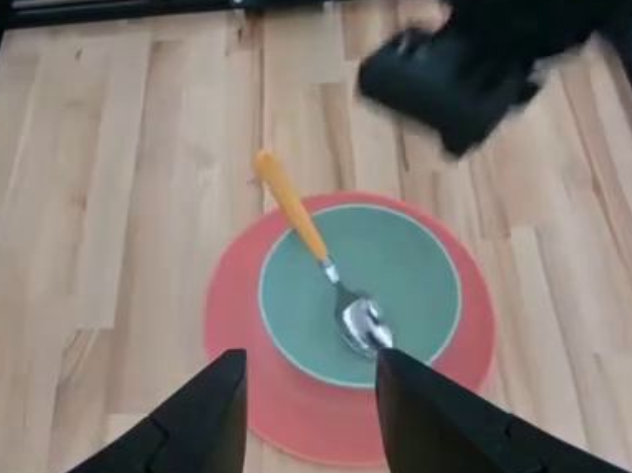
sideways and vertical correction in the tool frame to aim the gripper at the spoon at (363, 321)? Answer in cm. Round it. Right 7 cm, down 13 cm.
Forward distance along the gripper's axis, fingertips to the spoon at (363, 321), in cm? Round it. 30 cm.
